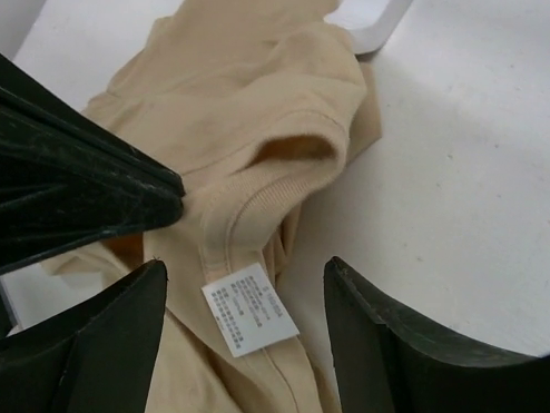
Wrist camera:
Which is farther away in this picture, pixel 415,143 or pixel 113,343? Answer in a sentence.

Pixel 415,143 is deeper.

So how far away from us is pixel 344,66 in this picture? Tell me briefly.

About 21.7 cm.

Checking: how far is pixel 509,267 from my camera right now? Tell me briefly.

Around 19.4 cm.

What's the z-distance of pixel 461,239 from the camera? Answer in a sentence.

The camera is 20.8 cm from pixel 461,239.

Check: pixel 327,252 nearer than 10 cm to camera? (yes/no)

no

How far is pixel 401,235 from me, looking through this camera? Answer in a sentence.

Pixel 401,235 sits about 22.5 cm away.

